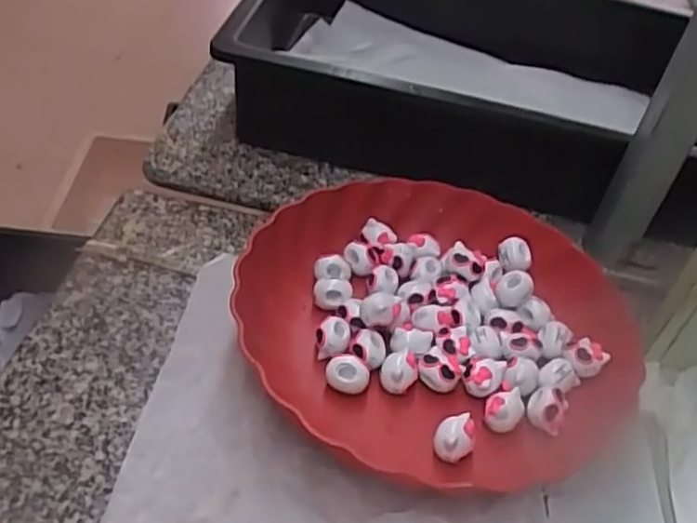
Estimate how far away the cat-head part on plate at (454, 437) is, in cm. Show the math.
Edge pixels: (453, 415), (453, 463)
Actual size: about 2.7 cm
Apparent size = 463 - 415 = 48 px
Focal length: about 690 px
Depth = focal length * actual size / apparent size = 690 * 2.7 / 48 = 38.8 cm
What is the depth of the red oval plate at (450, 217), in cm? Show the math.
Edge pixels: (236, 328), (638, 331)
Actual size: about 25.8 cm
Apparent size = sqrt((638 - 236)^2 + (331 - 328)^2) = 402 px
Depth = focal length * actual size / apparent size = 690 * 25.8 / 402 = 44.3 cm
